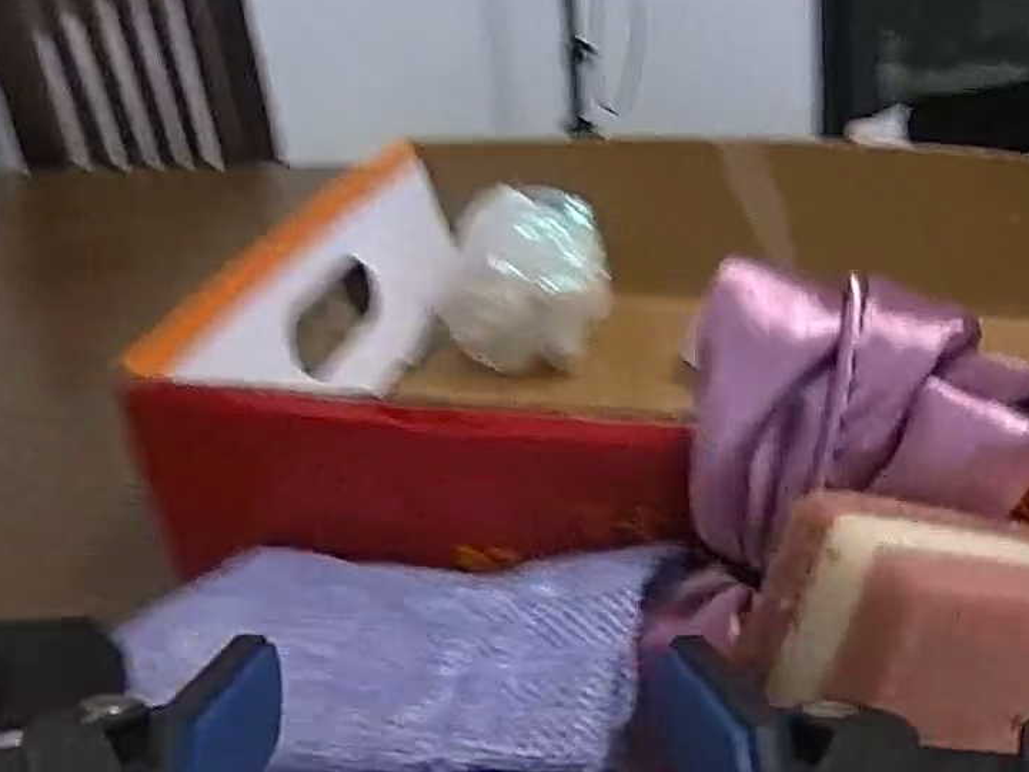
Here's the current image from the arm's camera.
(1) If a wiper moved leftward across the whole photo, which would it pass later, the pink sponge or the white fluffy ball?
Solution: The white fluffy ball
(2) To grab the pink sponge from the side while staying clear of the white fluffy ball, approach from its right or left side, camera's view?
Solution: Right
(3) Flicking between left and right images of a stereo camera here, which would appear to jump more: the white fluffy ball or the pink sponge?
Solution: The pink sponge
